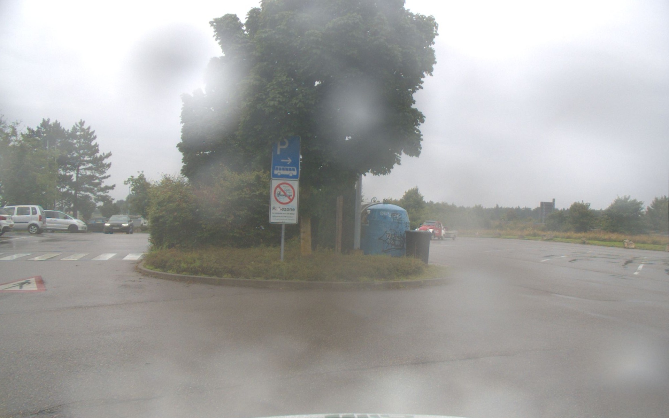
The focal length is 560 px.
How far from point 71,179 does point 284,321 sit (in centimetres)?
6540

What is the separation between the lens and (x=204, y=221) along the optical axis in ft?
52.1

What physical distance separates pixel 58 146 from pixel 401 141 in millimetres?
61194

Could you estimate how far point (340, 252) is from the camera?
1413 centimetres

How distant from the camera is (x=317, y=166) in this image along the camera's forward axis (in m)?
12.1

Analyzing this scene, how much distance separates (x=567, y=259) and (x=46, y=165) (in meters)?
50.7

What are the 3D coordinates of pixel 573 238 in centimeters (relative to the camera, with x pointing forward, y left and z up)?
(5679, -2353, -313)

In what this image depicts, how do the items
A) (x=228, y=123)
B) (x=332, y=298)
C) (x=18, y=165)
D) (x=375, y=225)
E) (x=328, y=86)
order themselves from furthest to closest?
(x=18, y=165), (x=228, y=123), (x=375, y=225), (x=328, y=86), (x=332, y=298)

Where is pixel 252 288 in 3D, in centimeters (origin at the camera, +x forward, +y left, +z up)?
(1081, 169, -152)

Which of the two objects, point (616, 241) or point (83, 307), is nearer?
point (83, 307)

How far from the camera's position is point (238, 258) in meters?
12.2

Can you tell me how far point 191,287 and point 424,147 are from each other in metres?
5.62

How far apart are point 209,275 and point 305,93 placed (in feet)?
13.2

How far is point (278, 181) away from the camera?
11.9 m

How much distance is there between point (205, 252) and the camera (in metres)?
13.6

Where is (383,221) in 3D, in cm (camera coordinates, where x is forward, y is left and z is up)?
(1647, -127, -44)

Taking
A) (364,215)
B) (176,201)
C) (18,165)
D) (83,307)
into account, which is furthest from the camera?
(18,165)

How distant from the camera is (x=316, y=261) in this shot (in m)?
12.0

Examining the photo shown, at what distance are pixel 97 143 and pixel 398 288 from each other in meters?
64.4

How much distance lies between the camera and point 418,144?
1222 centimetres

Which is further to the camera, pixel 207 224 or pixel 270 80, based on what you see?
pixel 207 224

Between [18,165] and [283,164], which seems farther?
[18,165]

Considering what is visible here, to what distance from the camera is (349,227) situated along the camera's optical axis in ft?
55.7
